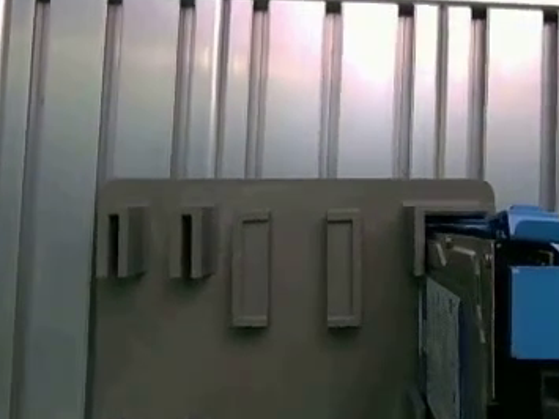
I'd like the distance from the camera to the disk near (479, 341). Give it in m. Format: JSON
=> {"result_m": 0.182}
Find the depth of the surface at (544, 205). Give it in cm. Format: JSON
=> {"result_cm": 32.2}
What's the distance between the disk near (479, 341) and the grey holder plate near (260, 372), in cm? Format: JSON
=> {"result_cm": 16.6}
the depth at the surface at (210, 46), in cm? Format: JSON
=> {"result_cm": 34.0}
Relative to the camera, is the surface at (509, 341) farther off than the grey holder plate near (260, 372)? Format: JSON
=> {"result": false}
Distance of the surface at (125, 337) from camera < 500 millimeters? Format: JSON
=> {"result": true}
